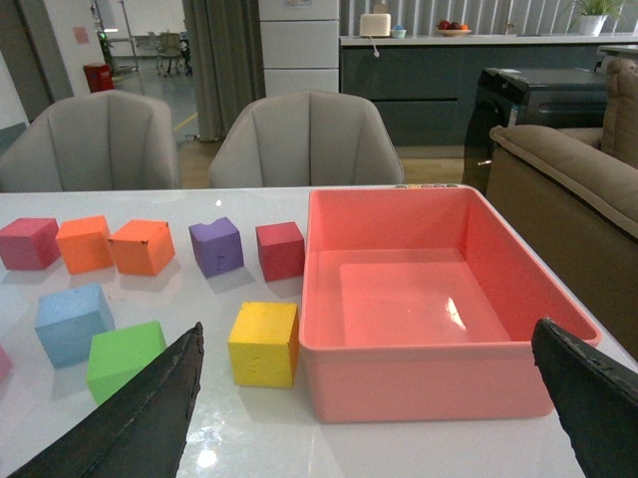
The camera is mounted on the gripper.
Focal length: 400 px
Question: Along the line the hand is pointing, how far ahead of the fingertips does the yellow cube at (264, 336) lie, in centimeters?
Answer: I'd say 21 cm.

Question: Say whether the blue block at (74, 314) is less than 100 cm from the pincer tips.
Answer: yep

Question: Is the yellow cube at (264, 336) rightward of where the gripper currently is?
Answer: nope

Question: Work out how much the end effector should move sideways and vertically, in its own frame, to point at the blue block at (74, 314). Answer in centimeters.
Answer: Shift 27 cm to the left and 20 cm down.

